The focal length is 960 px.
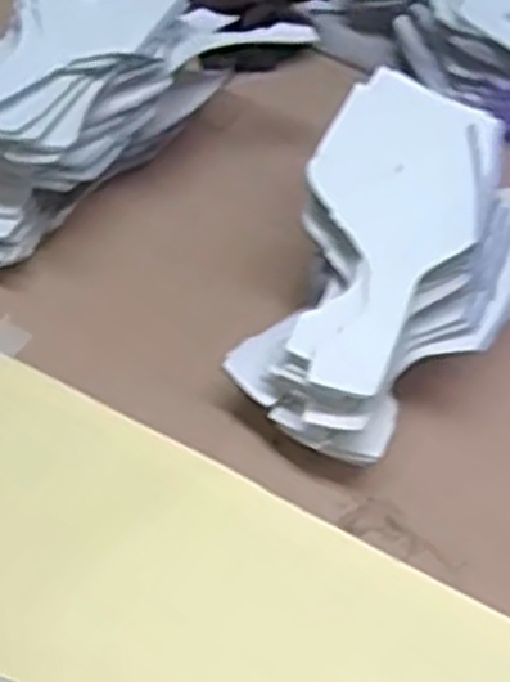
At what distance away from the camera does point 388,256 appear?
520 millimetres

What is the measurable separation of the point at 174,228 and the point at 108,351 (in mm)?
108

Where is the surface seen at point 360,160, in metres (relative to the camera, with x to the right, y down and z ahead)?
(0.057, -0.097, 0.555)

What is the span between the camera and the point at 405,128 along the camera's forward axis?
0.57 m

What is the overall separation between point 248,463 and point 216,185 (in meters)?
0.22

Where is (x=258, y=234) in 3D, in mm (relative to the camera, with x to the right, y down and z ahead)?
(1, -66, 637)

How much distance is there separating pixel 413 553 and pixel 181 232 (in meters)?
0.26

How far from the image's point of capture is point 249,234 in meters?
0.63

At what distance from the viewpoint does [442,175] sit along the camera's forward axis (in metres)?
0.55

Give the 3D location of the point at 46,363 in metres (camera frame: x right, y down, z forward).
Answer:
(-0.120, 0.014, 0.549)

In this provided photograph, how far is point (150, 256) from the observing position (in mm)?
607

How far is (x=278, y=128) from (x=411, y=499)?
0.32 m

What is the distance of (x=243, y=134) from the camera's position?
0.71 metres

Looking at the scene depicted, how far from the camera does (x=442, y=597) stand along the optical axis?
1.598 feet

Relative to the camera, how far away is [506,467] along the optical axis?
0.54 meters

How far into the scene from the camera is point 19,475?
49.7cm
